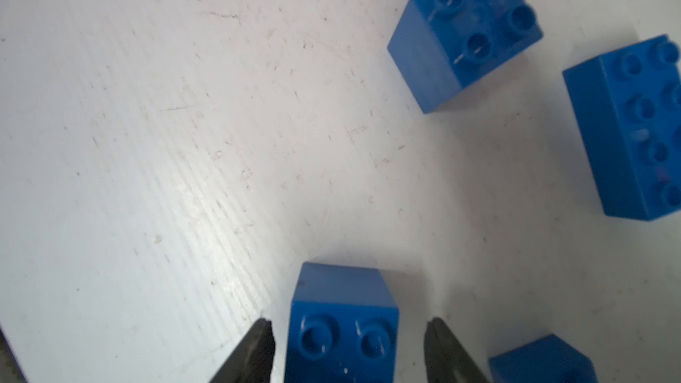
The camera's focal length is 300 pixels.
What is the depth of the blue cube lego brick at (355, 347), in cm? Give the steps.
Physical span ~ 3.1 cm
Edges: (287, 341), (396, 351)
Span in the image = sqrt((396 - 287)**2 + (351 - 341)**2) = 109 px
Distance = focal length * physical span / span in the image = 300 * 3.1 / 109 = 8.5 cm
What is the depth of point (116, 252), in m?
0.117
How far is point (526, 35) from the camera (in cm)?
9.1
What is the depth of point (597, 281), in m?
0.132
